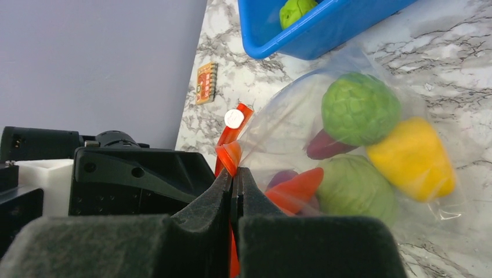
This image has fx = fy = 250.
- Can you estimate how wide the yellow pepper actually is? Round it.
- The yellow pepper: about 0.06 m.
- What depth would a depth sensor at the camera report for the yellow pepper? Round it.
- About 0.24 m from the camera.
